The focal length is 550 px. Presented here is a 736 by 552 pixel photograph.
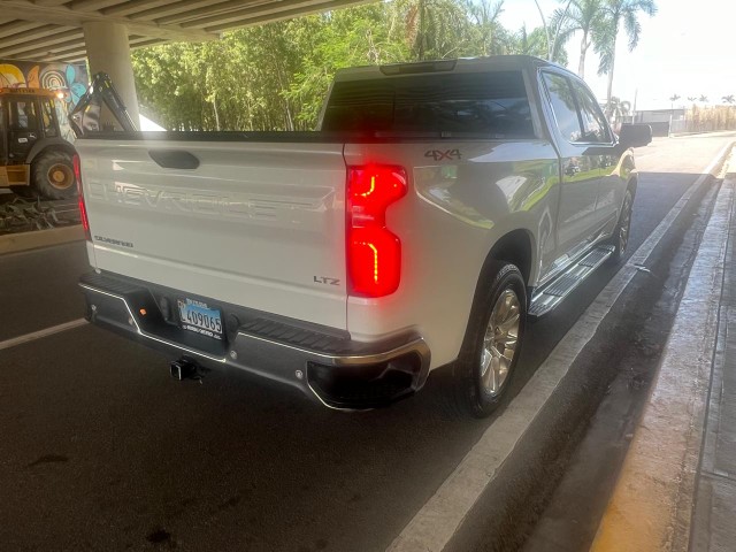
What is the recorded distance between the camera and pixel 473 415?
309cm

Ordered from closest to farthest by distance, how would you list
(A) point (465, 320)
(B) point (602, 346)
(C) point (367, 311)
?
1. (C) point (367, 311)
2. (A) point (465, 320)
3. (B) point (602, 346)

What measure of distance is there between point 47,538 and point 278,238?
159 cm

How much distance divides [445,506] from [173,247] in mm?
1813

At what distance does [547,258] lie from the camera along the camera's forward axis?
12.4ft

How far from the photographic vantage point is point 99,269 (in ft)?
10.8

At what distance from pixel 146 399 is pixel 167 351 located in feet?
2.55

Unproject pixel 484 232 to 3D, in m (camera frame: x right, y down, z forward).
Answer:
(0.57, -0.21, 2.70)

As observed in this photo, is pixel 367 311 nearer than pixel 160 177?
Yes

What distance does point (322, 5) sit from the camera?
15242 mm

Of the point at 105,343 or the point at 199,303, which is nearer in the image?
the point at 199,303

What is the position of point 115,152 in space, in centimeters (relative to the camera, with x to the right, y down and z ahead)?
(-133, -65, 290)

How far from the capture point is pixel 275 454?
2.88 metres

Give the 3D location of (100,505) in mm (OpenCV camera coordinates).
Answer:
(-1216, 1043, 2506)

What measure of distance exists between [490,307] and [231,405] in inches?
66.2

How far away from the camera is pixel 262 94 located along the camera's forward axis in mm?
26125

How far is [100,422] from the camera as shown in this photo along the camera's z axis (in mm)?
3213

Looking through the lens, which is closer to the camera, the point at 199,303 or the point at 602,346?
the point at 199,303

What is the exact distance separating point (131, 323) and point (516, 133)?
274 cm

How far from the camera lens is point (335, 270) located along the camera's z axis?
2.24 m

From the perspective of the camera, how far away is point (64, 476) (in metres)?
2.72

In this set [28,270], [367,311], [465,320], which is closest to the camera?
[367,311]

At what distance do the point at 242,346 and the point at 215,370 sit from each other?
1.10 feet
